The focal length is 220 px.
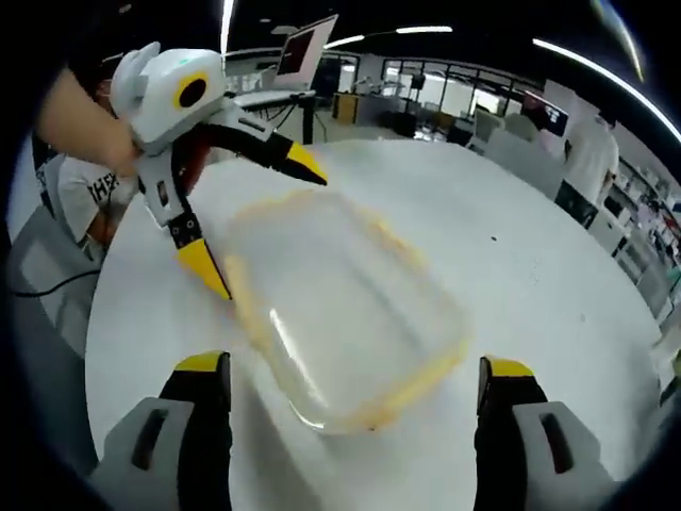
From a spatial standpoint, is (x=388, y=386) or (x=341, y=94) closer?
(x=388, y=386)

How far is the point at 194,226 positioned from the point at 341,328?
140 millimetres

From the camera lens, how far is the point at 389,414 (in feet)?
0.433

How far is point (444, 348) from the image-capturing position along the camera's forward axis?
0.173 metres

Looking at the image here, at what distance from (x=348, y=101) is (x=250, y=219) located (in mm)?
5093

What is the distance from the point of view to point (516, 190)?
53.3cm

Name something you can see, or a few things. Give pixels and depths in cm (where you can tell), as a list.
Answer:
- laptop [303,48]
- white shirt [80,197]
- container [341,303]: 20.1 cm
- grey chair [43,277]

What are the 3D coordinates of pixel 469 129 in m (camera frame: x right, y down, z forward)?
(2.357, -2.558, 3.397)

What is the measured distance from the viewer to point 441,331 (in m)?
0.186

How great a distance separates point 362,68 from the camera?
3978mm

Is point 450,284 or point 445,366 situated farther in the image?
point 450,284

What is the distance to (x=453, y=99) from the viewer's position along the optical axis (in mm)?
3786

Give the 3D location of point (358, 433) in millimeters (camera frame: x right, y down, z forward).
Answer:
(6, 119, 121)

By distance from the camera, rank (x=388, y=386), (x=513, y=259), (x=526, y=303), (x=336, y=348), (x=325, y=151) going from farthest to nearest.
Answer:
(x=325, y=151) > (x=513, y=259) > (x=526, y=303) > (x=336, y=348) > (x=388, y=386)

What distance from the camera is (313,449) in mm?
109

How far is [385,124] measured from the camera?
171.10 inches

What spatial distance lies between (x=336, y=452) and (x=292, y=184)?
0.375 m

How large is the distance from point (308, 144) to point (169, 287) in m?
0.705
